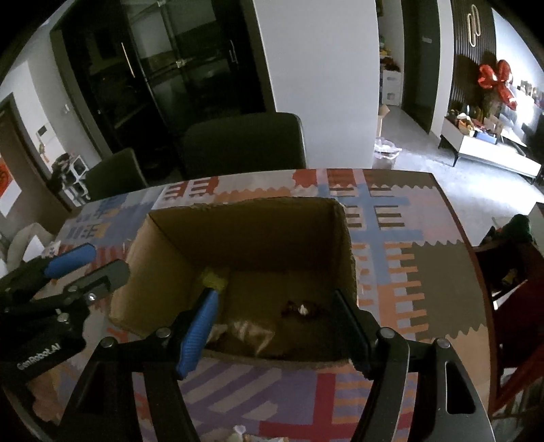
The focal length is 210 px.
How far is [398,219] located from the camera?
13.66 inches

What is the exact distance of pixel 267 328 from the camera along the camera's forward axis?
26.5cm

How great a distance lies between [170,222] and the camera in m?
0.246

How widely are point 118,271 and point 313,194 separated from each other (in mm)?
372

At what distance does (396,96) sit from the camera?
2.282 meters

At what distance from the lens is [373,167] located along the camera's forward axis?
1.355 m

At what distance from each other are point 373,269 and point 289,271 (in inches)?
5.16

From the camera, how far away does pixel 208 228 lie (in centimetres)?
24.9

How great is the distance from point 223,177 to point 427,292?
0.505m

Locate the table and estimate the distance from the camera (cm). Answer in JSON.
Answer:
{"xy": [425, 272], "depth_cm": 27.4}

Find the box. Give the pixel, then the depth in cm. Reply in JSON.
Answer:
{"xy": [238, 218], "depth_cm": 22.9}

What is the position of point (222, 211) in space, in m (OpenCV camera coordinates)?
(-0.058, -0.025, 0.224)

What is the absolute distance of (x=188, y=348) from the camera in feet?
0.230

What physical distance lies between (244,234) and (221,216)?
36 mm

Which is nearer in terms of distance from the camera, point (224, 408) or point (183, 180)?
point (224, 408)

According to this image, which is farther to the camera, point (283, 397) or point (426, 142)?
point (426, 142)

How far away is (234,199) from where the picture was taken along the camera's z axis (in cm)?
44.9

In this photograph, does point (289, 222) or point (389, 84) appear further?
point (389, 84)

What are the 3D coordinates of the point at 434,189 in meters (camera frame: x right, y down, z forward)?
(0.369, -0.103, 0.376)
